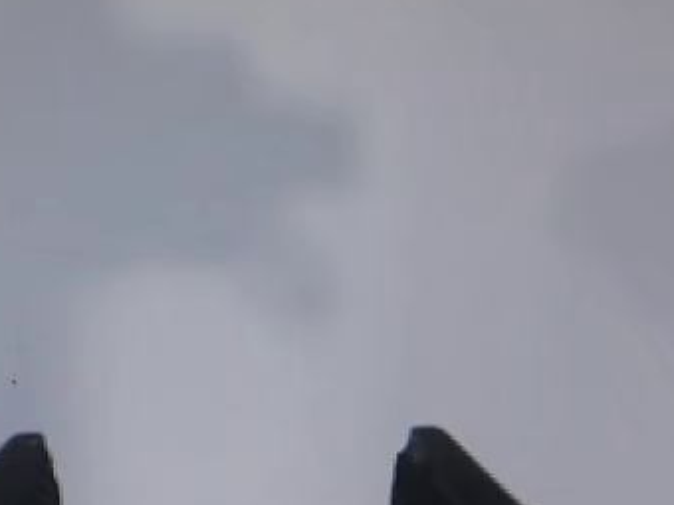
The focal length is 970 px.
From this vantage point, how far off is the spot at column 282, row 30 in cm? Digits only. 28.5
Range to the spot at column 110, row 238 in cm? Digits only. 27.5
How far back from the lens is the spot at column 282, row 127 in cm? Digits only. 28.5
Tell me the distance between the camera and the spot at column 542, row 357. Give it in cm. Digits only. 29.8
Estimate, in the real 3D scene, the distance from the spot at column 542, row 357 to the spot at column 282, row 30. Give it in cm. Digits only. 12.4
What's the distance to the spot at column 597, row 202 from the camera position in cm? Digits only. 30.2
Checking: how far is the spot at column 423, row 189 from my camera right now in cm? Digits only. 29.2
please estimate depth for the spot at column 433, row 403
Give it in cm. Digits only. 29.2
